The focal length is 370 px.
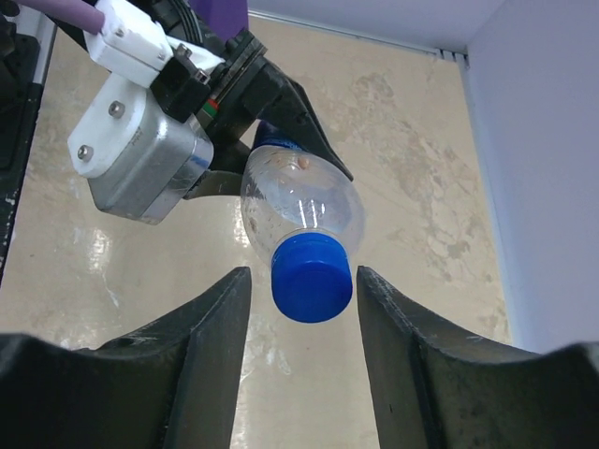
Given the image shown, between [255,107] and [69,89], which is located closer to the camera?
[255,107]

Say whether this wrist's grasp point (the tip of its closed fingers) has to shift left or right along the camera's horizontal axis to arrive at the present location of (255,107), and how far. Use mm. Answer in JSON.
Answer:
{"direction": "left", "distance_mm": 23}

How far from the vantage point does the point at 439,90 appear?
0.711m

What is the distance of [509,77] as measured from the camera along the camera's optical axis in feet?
2.193

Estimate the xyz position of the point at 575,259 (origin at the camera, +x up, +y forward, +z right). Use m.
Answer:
(-0.043, 0.533, 0.393)

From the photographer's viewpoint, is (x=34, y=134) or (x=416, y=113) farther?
(x=416, y=113)

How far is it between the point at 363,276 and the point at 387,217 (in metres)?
0.469

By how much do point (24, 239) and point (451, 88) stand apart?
0.745 m

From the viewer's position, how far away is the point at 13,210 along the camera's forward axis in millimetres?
437

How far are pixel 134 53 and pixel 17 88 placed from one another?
494 millimetres

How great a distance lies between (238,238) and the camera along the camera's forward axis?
50.7 cm

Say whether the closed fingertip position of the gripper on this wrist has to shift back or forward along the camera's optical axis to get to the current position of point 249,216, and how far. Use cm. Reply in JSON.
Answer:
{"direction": "forward", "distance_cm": 2.5}

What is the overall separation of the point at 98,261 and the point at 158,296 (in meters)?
0.084

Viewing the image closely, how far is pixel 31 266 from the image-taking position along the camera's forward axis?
426 millimetres

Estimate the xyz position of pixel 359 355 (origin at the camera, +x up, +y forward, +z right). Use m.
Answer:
(-0.173, 0.506, 0.073)

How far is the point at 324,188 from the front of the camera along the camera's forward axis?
0.166 m

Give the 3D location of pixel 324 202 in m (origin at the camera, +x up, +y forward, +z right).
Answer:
(0.012, 0.161, 0.008)

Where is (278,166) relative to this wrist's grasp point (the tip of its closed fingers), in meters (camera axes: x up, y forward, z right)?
(0.048, 0.027, -0.012)

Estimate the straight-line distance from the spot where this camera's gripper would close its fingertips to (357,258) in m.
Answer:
0.408

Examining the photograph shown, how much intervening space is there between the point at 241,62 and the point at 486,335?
1.851 ft

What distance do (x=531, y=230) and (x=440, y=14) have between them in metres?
0.450

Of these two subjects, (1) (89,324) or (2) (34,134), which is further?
(2) (34,134)

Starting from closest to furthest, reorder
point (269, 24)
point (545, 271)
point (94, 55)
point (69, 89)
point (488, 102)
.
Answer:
point (94, 55) → point (69, 89) → point (545, 271) → point (269, 24) → point (488, 102)

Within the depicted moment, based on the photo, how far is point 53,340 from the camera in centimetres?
40.9

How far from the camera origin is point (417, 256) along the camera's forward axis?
58.1 cm

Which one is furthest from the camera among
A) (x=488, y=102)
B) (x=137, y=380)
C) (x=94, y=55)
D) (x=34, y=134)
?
(x=488, y=102)

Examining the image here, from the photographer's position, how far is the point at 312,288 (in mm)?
134
